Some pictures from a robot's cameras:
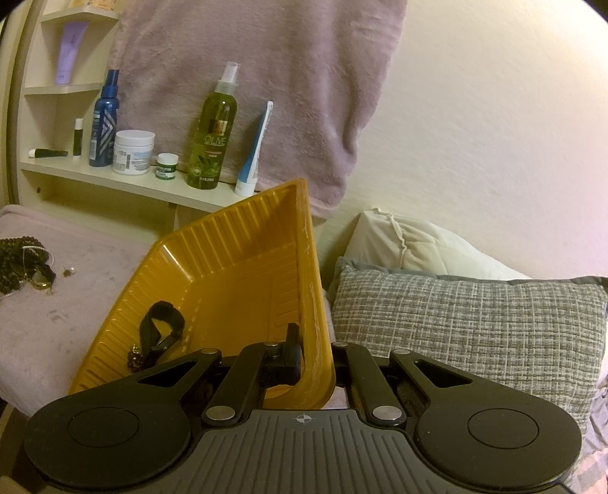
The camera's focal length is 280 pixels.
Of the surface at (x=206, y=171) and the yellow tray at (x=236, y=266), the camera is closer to the yellow tray at (x=236, y=266).
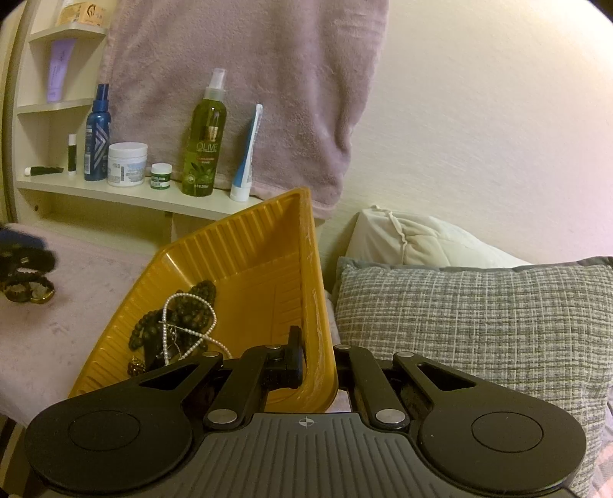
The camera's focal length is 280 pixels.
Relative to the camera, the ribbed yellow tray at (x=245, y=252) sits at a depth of 13.2 inches.
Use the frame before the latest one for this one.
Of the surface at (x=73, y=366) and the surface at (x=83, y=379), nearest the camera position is the surface at (x=83, y=379).
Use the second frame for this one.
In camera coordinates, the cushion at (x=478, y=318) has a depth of 9.9 inches.
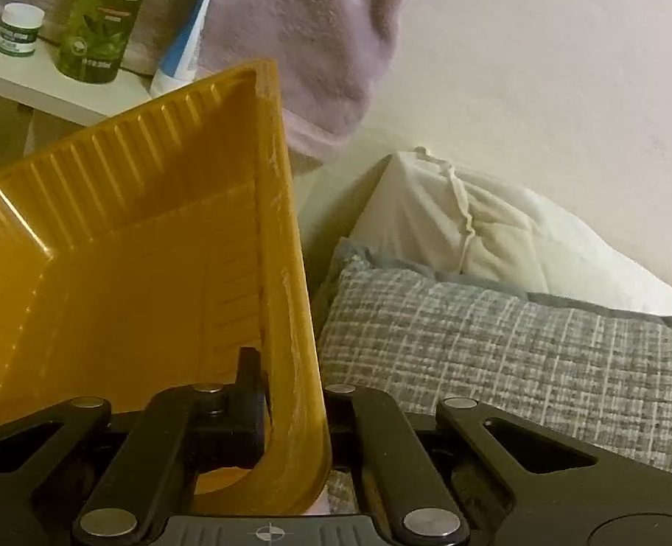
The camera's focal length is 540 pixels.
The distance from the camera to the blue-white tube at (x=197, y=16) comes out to 12.8 inches.
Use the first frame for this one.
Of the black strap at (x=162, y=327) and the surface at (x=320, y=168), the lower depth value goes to the black strap at (x=162, y=327).
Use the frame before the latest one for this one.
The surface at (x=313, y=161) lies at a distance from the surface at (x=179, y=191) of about 7.9 inches.
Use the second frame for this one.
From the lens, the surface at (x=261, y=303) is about 10.2 inches away.
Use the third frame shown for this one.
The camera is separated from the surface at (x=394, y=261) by 16.8 inches.
